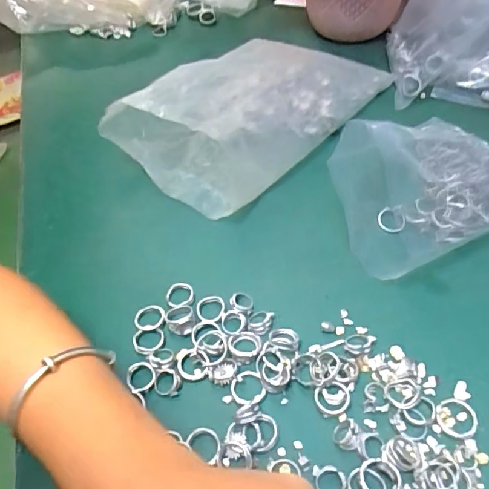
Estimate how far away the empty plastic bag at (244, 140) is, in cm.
48.2
